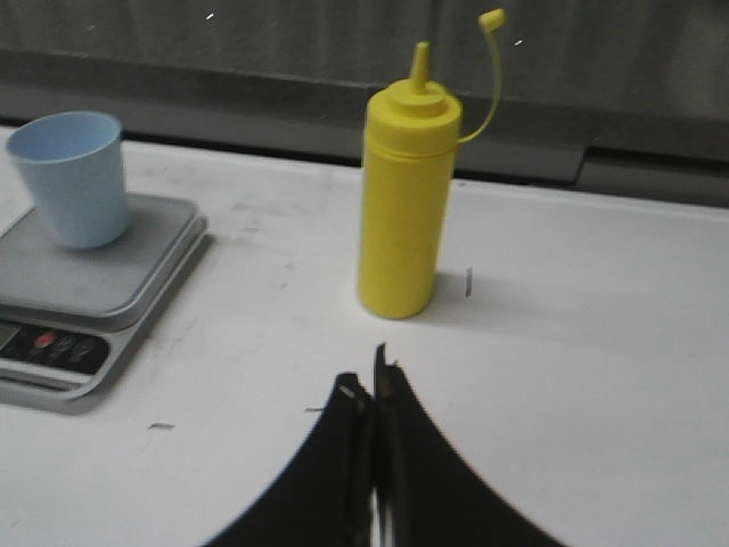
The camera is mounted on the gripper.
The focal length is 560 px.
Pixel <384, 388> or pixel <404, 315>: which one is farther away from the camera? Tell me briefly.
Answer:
Pixel <404, 315> is further away.
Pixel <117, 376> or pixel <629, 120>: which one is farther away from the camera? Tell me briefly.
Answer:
Pixel <629, 120> is further away.
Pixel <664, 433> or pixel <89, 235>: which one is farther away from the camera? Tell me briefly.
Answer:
Pixel <89, 235> is further away.
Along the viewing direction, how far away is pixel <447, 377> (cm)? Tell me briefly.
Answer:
Looks like 39.9 cm.
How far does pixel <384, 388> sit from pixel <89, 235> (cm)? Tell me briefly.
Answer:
Approximately 38.7 cm.
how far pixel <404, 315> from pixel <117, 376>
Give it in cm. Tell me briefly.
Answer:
Roughly 21.2 cm.
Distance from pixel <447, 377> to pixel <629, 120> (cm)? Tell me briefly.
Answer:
Approximately 31.6 cm.
